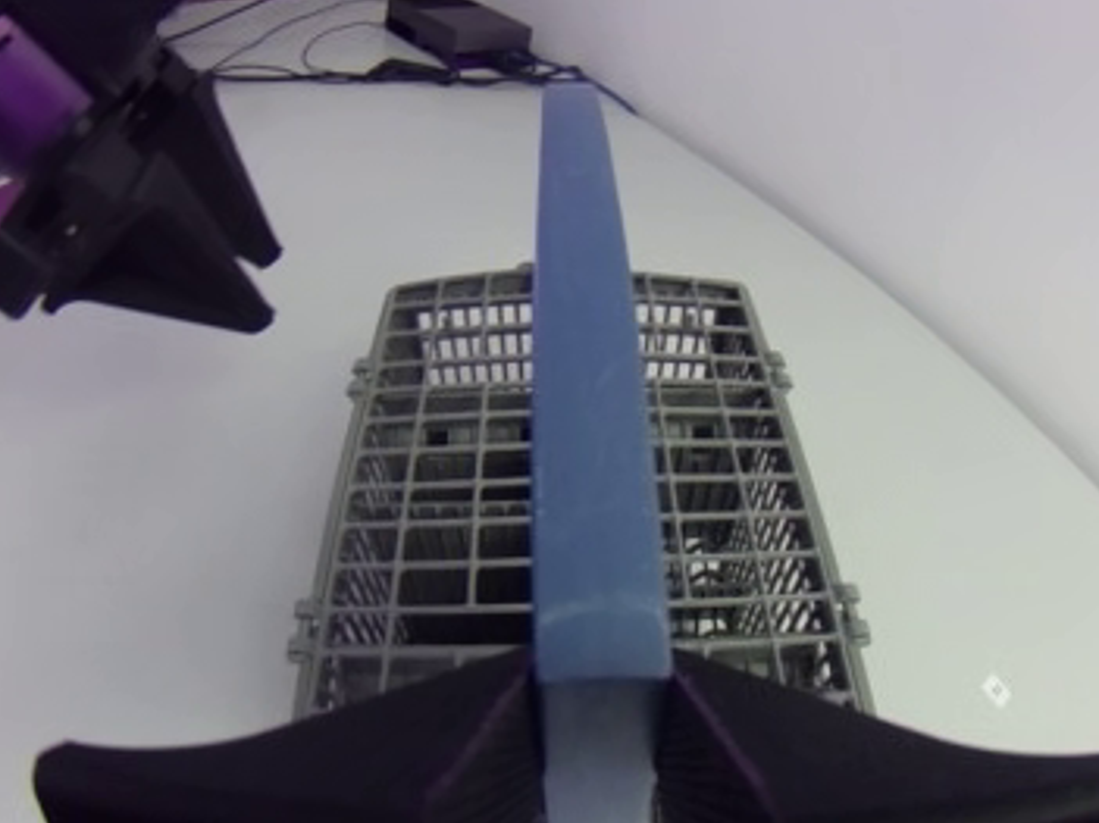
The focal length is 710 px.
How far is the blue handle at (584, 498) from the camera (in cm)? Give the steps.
Actual span ≈ 1.7 cm
Edges: (534, 499), (656, 498)
Span in the image = √((656 − 534)² + (499 − 498)²) = 122 px
Depth = focal length × actual span ÷ span in the image = 710 × 1.7 ÷ 122 = 9.9 cm
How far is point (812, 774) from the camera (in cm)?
5.1
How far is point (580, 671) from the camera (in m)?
0.085
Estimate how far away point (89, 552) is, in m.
0.288
